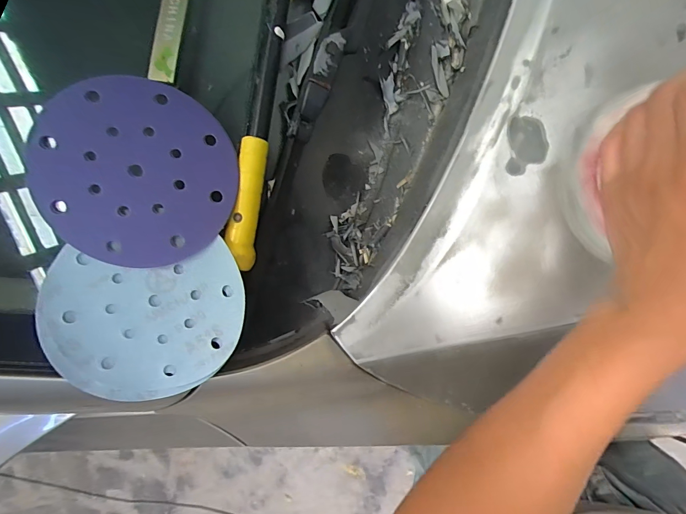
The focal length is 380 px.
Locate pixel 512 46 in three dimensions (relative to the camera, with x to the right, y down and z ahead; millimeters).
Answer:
(139, -172, 308)

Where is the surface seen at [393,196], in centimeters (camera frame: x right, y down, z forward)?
(5.1, -6.2, 38.4)

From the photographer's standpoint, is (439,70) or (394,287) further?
(439,70)

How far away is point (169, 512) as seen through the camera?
1.220 meters

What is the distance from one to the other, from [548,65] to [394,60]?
141 millimetres

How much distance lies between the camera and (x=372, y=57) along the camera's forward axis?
0.363 meters

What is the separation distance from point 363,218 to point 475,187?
0.110 meters

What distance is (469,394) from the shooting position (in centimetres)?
36.3

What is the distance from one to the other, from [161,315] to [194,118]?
6.32 inches

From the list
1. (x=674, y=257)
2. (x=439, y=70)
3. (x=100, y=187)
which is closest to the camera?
(x=674, y=257)

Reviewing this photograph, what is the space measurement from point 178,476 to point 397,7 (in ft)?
4.657

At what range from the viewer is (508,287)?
0.311 m

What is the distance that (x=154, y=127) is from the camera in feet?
0.947

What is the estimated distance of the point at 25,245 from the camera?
433 mm

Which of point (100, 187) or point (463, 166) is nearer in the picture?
point (100, 187)

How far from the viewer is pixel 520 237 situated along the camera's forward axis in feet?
1.015

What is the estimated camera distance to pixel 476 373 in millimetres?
343

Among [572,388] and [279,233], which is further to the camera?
[279,233]

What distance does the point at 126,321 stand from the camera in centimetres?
29.6

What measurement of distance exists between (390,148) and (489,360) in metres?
0.221

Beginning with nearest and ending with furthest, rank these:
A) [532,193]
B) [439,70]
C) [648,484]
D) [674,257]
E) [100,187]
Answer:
[674,257]
[100,187]
[532,193]
[439,70]
[648,484]

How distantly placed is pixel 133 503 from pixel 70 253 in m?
1.256

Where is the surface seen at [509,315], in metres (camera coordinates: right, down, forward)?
(0.138, 0.048, 0.312)
